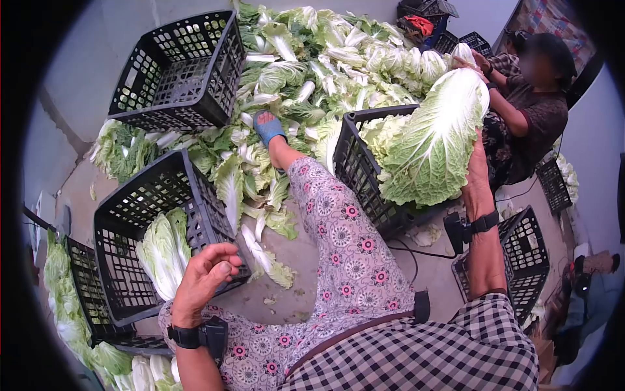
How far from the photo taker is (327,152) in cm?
72.3

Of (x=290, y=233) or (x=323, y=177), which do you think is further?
(x=290, y=233)

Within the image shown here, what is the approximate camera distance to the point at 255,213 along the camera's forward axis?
632 mm

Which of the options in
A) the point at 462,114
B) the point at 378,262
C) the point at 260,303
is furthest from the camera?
the point at 260,303

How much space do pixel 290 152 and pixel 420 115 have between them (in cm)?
42.3

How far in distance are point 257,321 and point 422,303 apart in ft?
1.581

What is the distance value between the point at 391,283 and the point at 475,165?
0.258 meters

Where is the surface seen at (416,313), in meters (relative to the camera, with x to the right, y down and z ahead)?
(0.170, 0.221, 0.318)

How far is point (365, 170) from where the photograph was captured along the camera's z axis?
52.9cm

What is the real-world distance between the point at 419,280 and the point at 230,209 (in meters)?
0.718

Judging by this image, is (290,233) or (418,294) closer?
(418,294)

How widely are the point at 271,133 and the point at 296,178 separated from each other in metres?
0.224

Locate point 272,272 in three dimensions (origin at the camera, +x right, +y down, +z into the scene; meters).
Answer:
(-0.176, 0.225, 0.572)

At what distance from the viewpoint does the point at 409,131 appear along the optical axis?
0.286 metres

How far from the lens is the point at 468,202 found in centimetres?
28.3

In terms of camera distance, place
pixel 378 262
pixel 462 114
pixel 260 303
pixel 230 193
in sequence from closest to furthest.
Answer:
pixel 462 114 → pixel 378 262 → pixel 260 303 → pixel 230 193

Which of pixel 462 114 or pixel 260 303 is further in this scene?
pixel 260 303

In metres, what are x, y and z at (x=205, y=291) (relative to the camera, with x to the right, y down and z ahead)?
(-0.164, 0.121, 0.207)

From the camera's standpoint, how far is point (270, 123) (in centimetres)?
62.6

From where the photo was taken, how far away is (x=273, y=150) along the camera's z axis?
613 mm

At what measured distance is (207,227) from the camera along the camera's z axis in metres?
0.349

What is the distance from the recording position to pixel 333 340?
27.3cm

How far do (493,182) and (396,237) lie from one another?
21.82 inches
